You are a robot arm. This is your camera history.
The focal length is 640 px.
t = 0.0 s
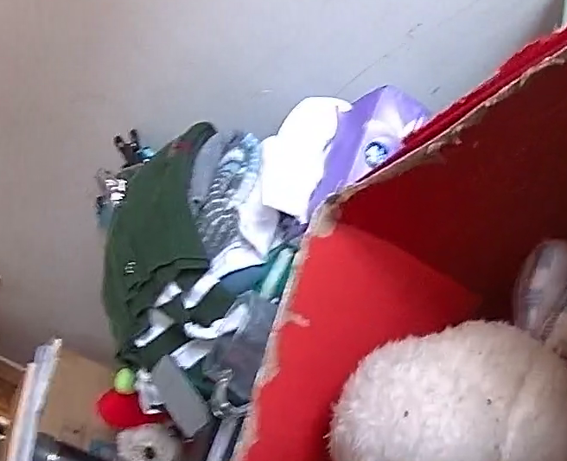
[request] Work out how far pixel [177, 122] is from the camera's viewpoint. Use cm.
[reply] around 90 cm
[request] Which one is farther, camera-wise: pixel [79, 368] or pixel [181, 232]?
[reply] pixel [79, 368]
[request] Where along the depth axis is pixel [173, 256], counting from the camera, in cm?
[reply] around 66 cm
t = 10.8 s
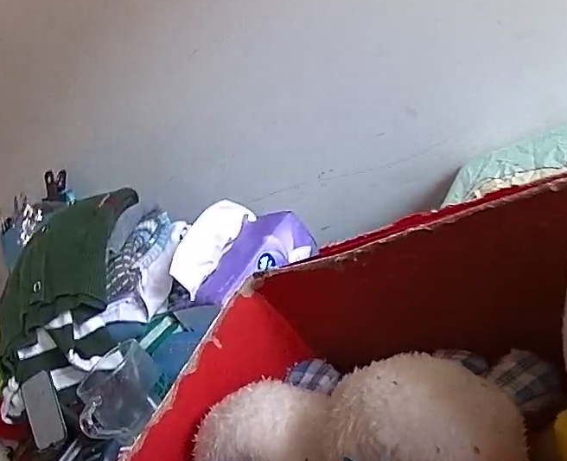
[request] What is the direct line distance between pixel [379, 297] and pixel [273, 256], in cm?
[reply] around 38 cm
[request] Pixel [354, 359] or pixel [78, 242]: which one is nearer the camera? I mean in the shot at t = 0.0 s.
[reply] pixel [354, 359]
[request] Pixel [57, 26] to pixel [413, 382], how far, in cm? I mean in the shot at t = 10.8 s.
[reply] around 79 cm
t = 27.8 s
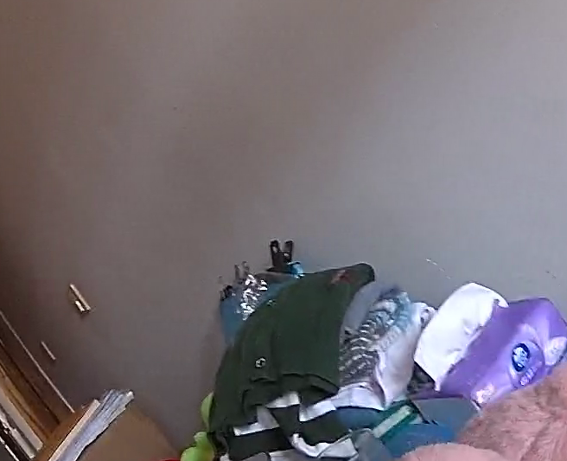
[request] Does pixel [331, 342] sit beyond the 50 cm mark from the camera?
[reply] yes
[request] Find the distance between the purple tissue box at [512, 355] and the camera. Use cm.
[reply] around 58 cm
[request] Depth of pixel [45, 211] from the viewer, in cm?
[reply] around 159 cm
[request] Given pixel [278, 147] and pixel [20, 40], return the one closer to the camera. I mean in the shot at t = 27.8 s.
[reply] pixel [278, 147]
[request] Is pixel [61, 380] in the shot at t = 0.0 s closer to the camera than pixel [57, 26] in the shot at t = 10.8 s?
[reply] no
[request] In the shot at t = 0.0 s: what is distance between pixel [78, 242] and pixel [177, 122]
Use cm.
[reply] around 51 cm
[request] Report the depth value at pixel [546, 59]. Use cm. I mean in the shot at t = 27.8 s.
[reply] around 59 cm
